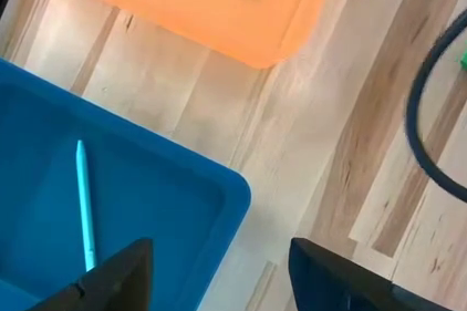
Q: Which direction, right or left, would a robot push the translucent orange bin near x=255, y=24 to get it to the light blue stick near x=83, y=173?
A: Left
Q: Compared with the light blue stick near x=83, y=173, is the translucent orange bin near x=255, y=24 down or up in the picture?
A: Up
